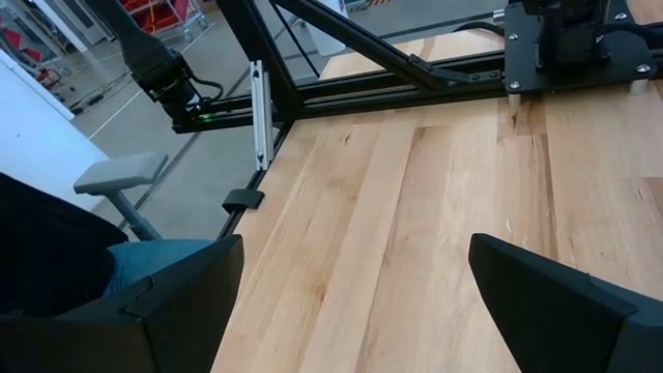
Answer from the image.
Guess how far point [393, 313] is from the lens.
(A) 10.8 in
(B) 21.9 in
A
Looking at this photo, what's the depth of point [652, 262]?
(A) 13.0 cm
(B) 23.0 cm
B
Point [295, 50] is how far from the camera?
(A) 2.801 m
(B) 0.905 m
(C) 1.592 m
A
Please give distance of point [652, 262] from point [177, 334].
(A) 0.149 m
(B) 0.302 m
B
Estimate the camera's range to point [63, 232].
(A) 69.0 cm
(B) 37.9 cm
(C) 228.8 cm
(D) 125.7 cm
A
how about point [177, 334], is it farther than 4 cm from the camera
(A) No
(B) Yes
B
